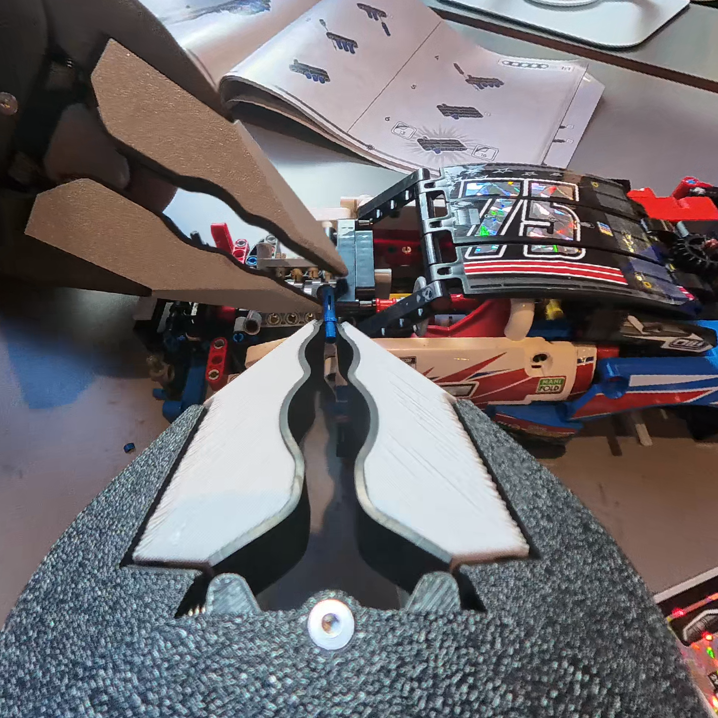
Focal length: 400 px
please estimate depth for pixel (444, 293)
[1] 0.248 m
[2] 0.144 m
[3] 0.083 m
2
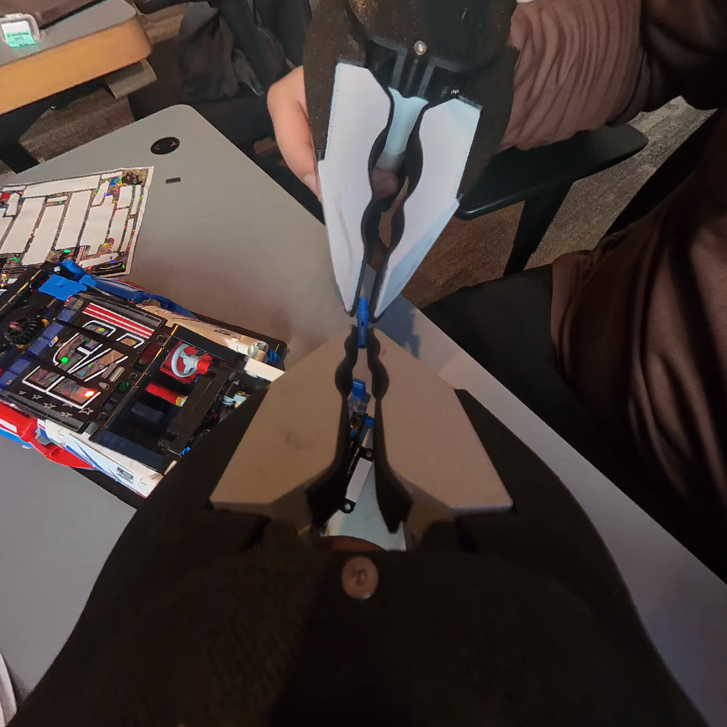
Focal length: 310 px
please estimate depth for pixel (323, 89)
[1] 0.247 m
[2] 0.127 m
2
